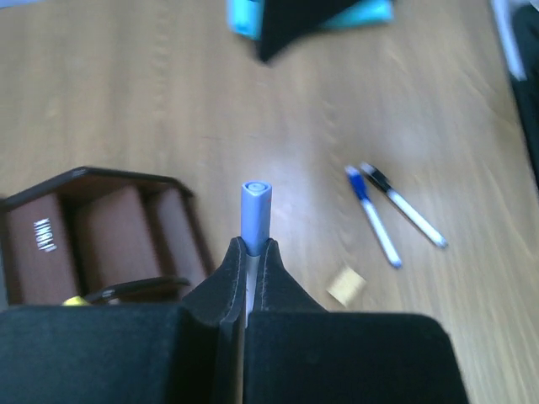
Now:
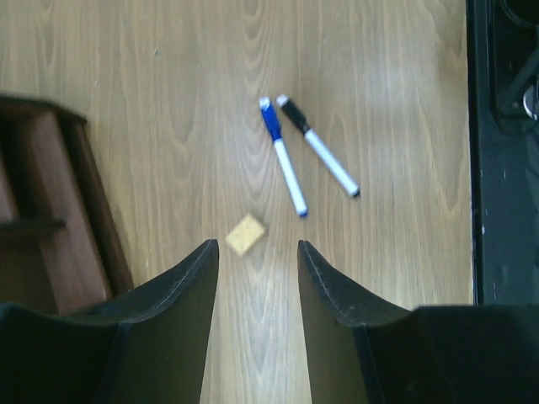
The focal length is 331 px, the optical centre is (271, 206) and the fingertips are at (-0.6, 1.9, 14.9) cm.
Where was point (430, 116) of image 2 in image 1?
[497, 174]
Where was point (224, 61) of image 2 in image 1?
[311, 140]
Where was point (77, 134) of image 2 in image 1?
[189, 206]
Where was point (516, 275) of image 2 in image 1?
out of view
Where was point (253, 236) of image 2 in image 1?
[354, 287]
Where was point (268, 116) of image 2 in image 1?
[356, 182]
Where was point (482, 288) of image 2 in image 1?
out of view
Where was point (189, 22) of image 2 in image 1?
[279, 112]
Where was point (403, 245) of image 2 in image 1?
[494, 289]
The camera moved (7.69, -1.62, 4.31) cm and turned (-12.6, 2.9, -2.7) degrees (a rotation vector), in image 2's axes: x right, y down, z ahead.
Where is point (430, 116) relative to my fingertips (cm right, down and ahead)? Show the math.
In image 1: (497, 174)
Lens distortion: small
Corrected for the turn = (497, 174) rotated by (12.6, -2.9, 2.7) degrees = (485, 111)
Disparity in x = 485 - 430 = 55 px
Pixels from centre = 485 - 271 = 214 px
Depth = (focal length × move right - pixels from centre × move ahead) / disparity = (331 × 7.69 - 214 × 4.31) / 55 = (2545.39 - 922.34) / 55 = 1623.05 / 55 = 29.5 cm
Right of the camera ≈ 14.4 cm
Down from the camera ≈ -8.1 cm
Offset = (right, down, depth) - fingertips = (14.4, -8.1, 29.5) - (-0.6, 1.9, 14.9) = (15.0, -10.0, 14.6) cm
If I closed now, would that point be between the fingertips? no
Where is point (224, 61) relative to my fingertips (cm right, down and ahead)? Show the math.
In image 1: (311, 140)
Lens distortion: small
Corrected for the turn = (311, 140) rotated by (12.6, -2.9, 2.7) degrees = (301, 62)
Disparity in x = 301 - 224 = 77 px
Pixels from centre = 301 - 271 = 30 px
Depth = (focal length × move right - pixels from centre × move ahead) / disparity = (331 × 7.69 - 30 × 4.31) / 77 = (2545.39 - 129.3) / 77 = 2416.09 / 77 = 31.4 cm
Right of the camera = (x - centre x) × depth / focal length = (224 - 271) × 31.4 / 331 = -4.5 cm
Down from the camera = (y - centre y) × depth / focal length = (61 - 206) × 31.4 / 331 = -13.8 cm
Offset = (right, down, depth) - fingertips = (-4.5, -13.8, 31.4) - (-0.6, 1.9, 14.9) = (-3.9, -15.7, 16.5) cm
If I closed now, would that point be between the fingertips? no
